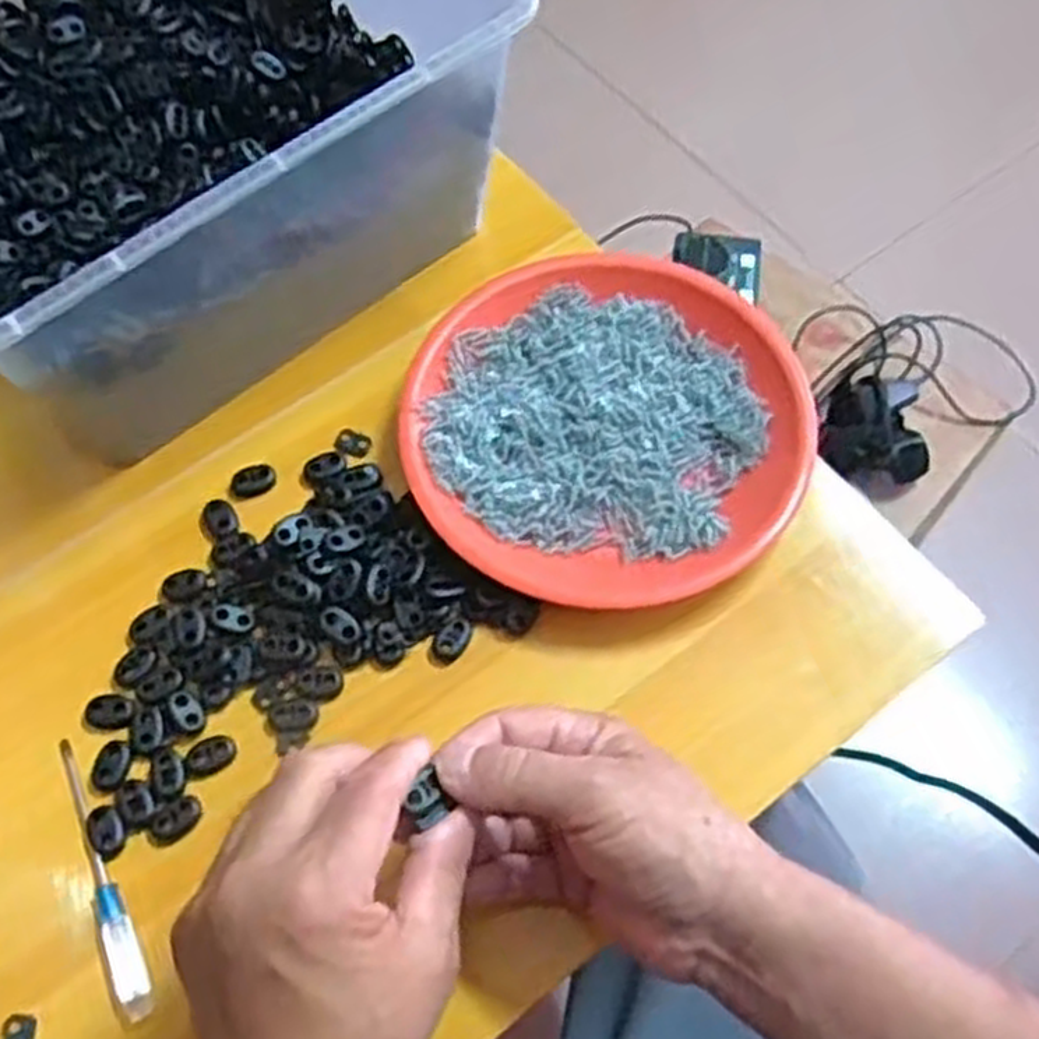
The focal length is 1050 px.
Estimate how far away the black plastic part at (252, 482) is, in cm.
51.8
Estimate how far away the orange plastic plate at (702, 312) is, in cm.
51.2
